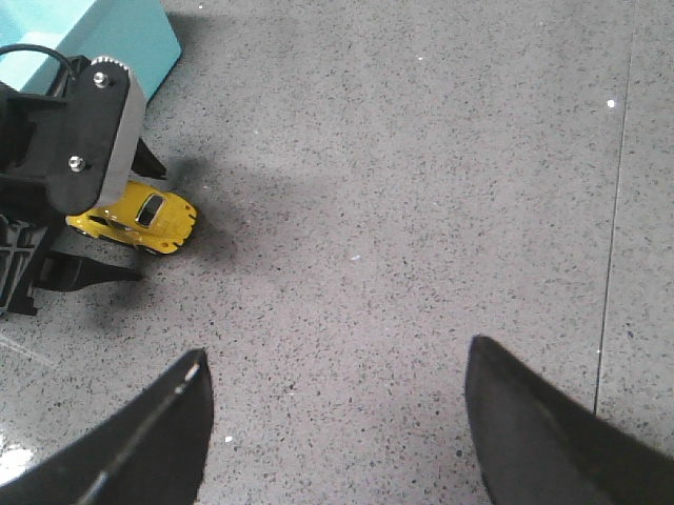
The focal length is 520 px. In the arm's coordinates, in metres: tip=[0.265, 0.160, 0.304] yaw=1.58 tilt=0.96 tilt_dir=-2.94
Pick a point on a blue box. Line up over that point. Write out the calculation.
Blue box: at (127, 31)
Going straight down, the gripper lands at: (445, 493)
Error right in the picture ~ -0.209 m
Error up in the picture ~ 0.347 m
Picture right, in the arm's axes = (cos(yaw), sin(yaw)) = (cos(1.58), sin(1.58)) = (-0.009, 1.000)
Picture up, in the arm's axes = (-sin(yaw), cos(yaw)) = (-1.000, -0.009)
Move = error right * picture right + error up * picture up = -0.209 * (-0.009, 1.000) + 0.347 * (-1.000, -0.009) = (-0.345, -0.212) m
Goal = tip + move = (0.265, 0.160) + (-0.345, -0.212) = (-0.080, -0.052) m
Distance to move = sqrt((-0.345)**2 + (-0.212)**2) = 0.405 m
Already lined up (within 0.02 m)? 0.405 >= 0.02, so no
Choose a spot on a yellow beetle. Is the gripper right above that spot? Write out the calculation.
Yellow beetle: at (151, 220)
Going straight down, the gripper lands at: (445, 493)
Error right in the picture ~ -0.180 m
Error up in the picture ~ 0.178 m
Picture right, in the arm's axes = (cos(yaw), sin(yaw)) = (cos(1.58), sin(1.58)) = (-0.009, 1.000)
Picture up, in the arm's axes = (-sin(yaw), cos(yaw)) = (-1.000, -0.009)
Move = error right * picture right + error up * picture up = -0.180 * (-0.009, 1.000) + 0.178 * (-1.000, -0.009) = (-0.176, -0.182) m
Goal = tip + move = (0.265, 0.160) + (-0.176, -0.182) = (0.089, -0.022) m
Distance to move = sqrt((-0.176)**2 + (-0.182)**2) = 0.253 m
Lined up (within 0.02 m)? 0.253 >= 0.02, so no
